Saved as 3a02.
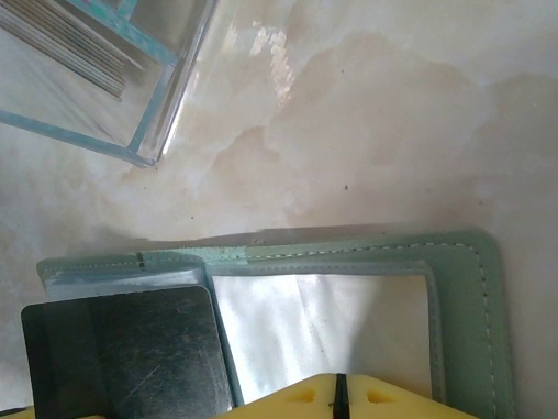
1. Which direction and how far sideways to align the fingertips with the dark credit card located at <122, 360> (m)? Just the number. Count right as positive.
-0.061
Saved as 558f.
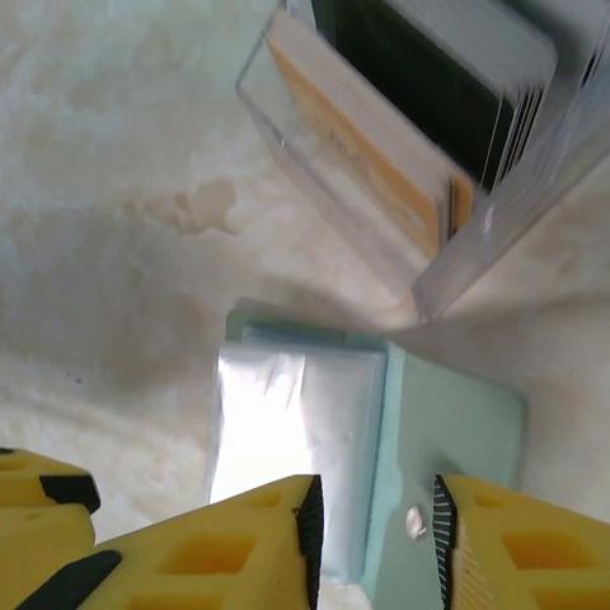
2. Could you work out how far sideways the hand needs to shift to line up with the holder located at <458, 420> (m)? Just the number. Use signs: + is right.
0.031
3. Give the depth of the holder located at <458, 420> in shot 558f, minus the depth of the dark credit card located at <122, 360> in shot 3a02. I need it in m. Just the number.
0.076
